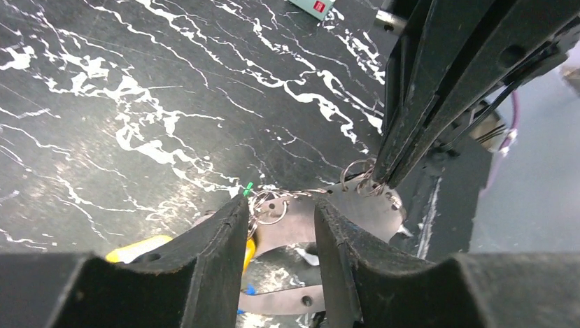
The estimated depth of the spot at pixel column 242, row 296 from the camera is 21.3 cm.
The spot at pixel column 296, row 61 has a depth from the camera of 34.8 cm.
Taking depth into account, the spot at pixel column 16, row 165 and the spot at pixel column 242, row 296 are 18.8 cm apart.
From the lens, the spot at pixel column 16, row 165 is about 21.2 cm away.
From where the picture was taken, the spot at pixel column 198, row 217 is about 24.1 cm away.
